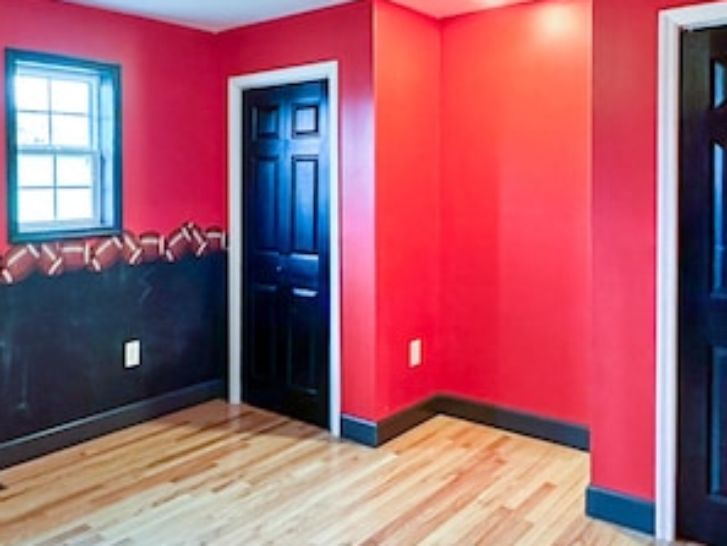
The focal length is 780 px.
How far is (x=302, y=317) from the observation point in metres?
4.48

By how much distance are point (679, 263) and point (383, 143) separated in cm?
163

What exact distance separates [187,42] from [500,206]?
208 cm

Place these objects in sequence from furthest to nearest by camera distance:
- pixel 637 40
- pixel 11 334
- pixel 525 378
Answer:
pixel 525 378
pixel 11 334
pixel 637 40

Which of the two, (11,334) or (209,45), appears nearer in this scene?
(11,334)

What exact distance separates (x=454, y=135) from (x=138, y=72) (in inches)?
71.7

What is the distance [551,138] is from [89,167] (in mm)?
2471

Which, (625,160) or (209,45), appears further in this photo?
(209,45)

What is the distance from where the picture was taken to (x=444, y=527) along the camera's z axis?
3.15 meters

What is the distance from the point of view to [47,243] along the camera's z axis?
3.86 metres

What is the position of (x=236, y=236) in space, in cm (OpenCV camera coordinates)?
(-81, -22, 480)

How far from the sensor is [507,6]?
4259mm

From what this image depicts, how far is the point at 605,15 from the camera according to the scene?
3.19 metres

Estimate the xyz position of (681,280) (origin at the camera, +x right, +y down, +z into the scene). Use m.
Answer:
(1.17, 0.03, 3.06)

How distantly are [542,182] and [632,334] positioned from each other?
4.17 ft

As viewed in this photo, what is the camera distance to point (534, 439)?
4.30m

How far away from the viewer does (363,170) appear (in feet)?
13.4

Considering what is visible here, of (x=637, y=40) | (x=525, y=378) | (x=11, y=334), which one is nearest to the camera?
(x=637, y=40)

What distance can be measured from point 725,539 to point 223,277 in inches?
120

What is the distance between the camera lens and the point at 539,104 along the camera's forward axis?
4.21 m

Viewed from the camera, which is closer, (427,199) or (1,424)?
(1,424)

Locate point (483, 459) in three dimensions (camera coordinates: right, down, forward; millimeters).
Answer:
(586, 942, 3975)

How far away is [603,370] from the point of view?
3.25 metres
